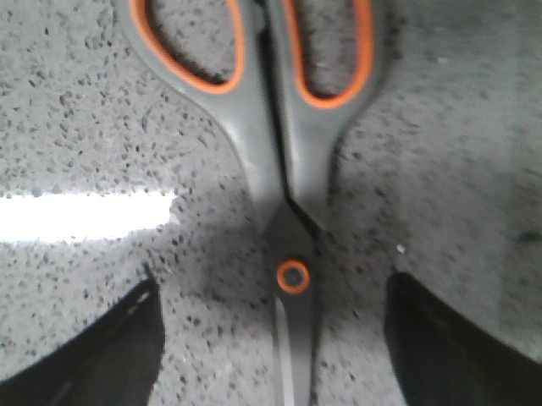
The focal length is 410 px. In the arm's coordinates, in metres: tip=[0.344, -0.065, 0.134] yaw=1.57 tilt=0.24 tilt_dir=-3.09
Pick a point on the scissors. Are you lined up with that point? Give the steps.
Scissors: at (283, 128)
Going straight down, the gripper lands at: (276, 282)
Gap right in the image ≈ 0.003 m
Gap up in the image ≈ 0.051 m
Image right, in the arm's axes = (cos(yaw), sin(yaw)) = (cos(1.57), sin(1.57)) = (0.001, 1.000)
Image up, in the arm's axes = (-sin(yaw), cos(yaw)) = (-1.000, 0.001)
Move = gap right × image right + gap up × image up = 0.003 × (0.001, 1.000) + 0.051 × (-1.000, 0.001) = (-0.051, 0.003) m
New position = tip + move = (0.344, -0.065) + (-0.051, 0.003) = (0.293, -0.062) m
Distance to move = √((-0.051)² + 0.003²) = 0.051 m
Lined up (within 0.02 m)? 0.051 ≥ 0.02, so no
